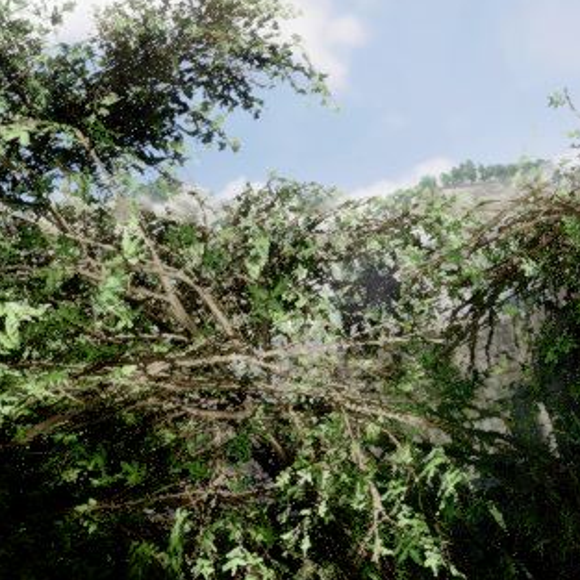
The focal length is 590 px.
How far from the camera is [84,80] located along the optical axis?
16.6ft

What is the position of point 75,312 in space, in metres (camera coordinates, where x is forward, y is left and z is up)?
(2.05, 0.71, -0.06)

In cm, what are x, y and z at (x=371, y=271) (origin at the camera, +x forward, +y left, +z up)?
(601, -83, 21)

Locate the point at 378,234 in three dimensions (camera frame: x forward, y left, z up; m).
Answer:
(5.44, -0.83, 0.53)

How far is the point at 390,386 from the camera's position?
2600mm

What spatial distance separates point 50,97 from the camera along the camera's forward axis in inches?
217

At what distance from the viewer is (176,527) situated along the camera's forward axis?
2.07m

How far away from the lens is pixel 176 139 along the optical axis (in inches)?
237

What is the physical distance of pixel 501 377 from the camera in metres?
27.2

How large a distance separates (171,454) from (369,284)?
3494 millimetres

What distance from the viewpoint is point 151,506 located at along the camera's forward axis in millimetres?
2184

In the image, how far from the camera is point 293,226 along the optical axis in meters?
5.37

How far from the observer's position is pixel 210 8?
5.38 metres
